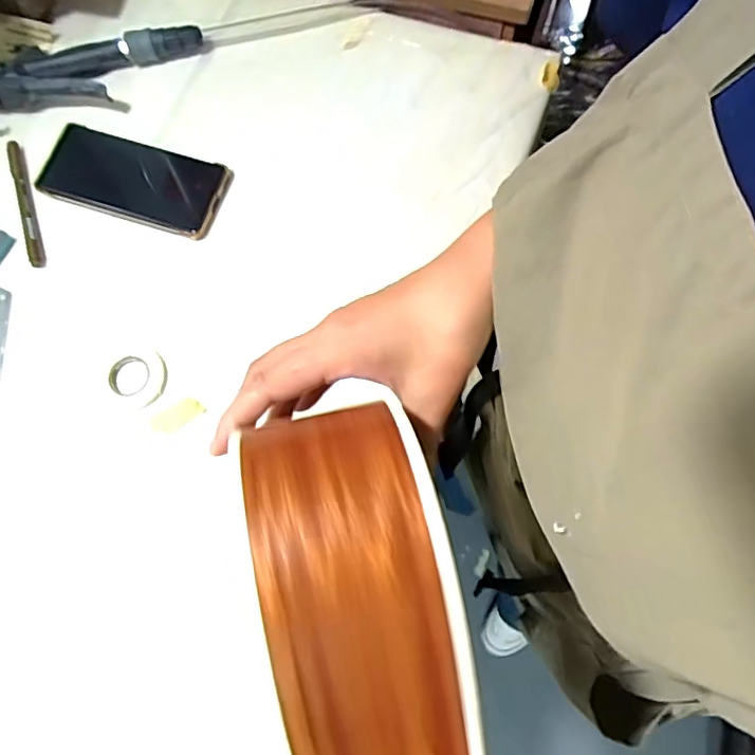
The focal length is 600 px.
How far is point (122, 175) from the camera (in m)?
0.546
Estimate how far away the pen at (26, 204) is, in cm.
54.8
